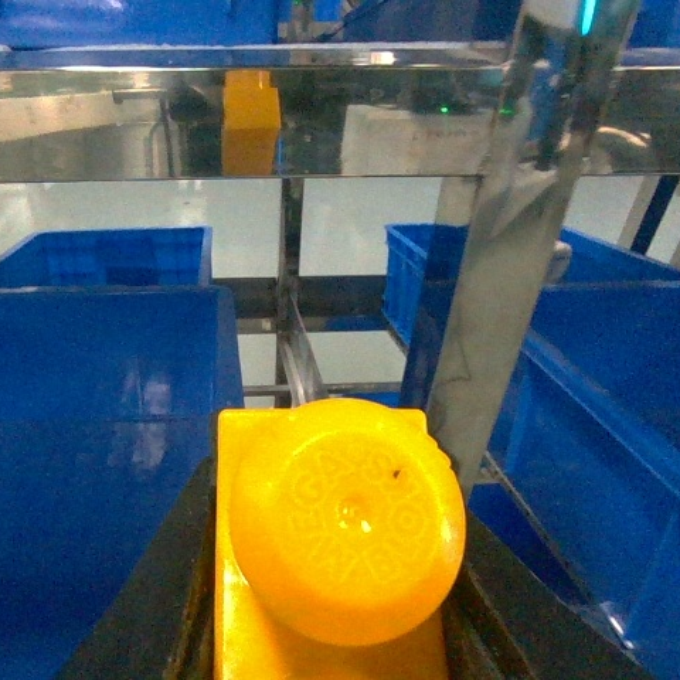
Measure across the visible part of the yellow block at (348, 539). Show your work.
Actual size ≈ 2.9 cm
Opposite edges: (217, 539), (463, 539)
Size in pixels = 463 - 217 = 246 px
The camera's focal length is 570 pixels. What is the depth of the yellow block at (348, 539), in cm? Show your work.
Depth = focal length × actual size / size in pixels = 570 × 2.9 / 246 = 6.7 cm
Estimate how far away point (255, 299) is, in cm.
111.6
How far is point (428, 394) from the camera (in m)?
0.287
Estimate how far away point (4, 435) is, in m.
0.673
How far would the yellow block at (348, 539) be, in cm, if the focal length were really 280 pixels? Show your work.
Depth = focal length × actual size / size in pixels = 280 × 2.9 / 246 = 3.3 cm
